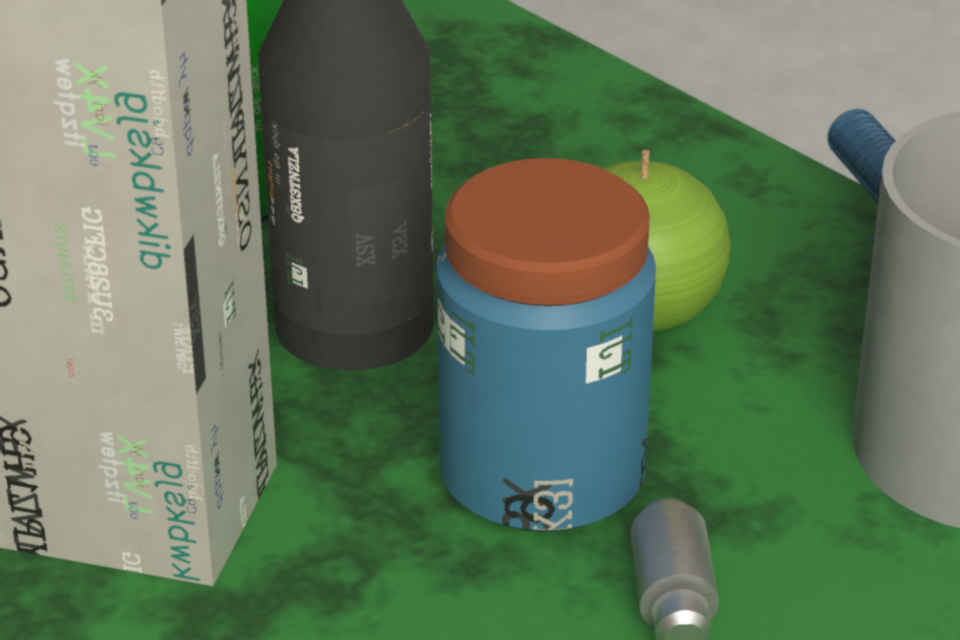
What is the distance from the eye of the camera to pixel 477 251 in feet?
2.219

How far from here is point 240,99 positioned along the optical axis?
0.666m

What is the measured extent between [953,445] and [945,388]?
0.066ft

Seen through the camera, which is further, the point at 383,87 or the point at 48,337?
the point at 383,87

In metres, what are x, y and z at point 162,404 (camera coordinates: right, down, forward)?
(-0.090, 0.024, 0.672)

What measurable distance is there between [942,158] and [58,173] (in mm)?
278

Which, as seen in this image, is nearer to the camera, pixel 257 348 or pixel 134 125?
pixel 134 125

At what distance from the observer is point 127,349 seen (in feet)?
2.178

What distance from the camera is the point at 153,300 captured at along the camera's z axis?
0.651m

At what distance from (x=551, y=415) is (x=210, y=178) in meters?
0.124

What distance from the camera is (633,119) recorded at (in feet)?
3.047

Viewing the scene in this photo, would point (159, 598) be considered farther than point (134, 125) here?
Yes

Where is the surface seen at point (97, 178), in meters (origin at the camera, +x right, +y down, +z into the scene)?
(-0.101, -0.038, 0.632)

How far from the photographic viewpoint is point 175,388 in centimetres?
66.7

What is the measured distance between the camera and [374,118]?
0.742 metres

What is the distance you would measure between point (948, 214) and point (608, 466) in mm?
141

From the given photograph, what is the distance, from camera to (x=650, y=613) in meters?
0.688

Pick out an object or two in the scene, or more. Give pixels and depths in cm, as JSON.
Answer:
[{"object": "plug", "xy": [674, 570], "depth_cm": 68.1}]
